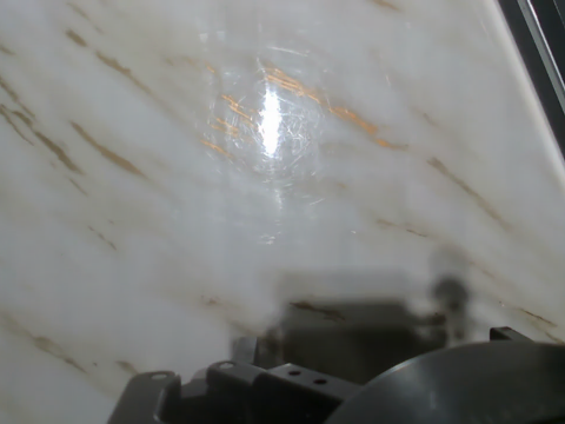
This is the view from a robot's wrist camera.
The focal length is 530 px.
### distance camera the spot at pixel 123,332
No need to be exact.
Somewhere near 43 cm.

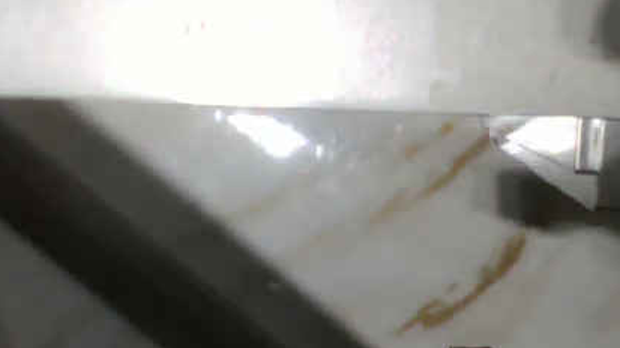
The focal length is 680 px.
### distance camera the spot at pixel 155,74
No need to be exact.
Somewhere near 18 cm.

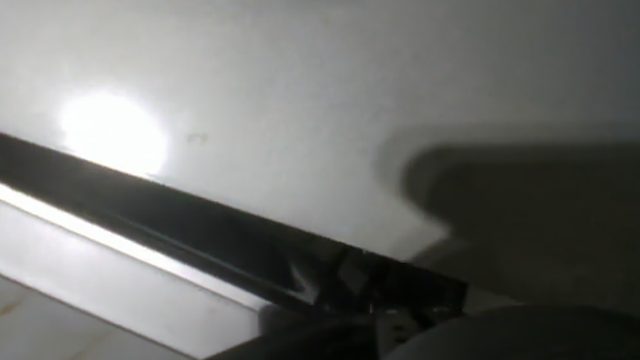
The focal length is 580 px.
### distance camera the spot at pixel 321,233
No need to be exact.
Somewhere near 20 cm.

